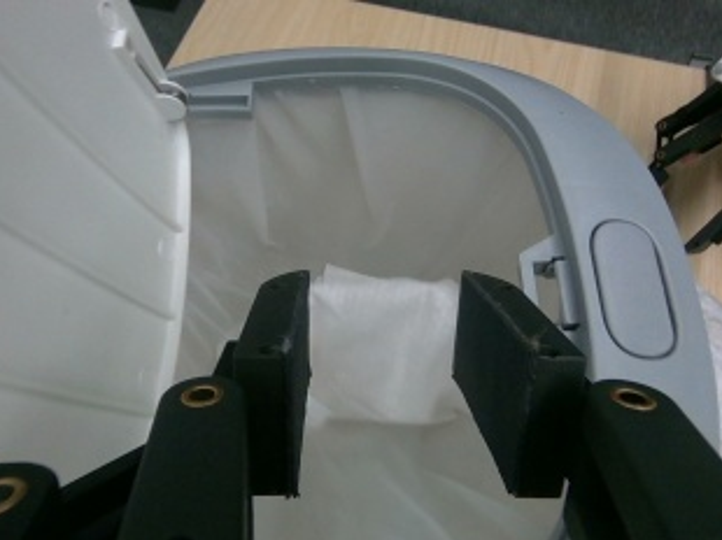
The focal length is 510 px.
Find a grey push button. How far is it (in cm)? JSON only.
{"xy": [625, 257], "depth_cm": 14.5}
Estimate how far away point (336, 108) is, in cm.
19.9
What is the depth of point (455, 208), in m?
0.22
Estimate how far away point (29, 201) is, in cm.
11.8
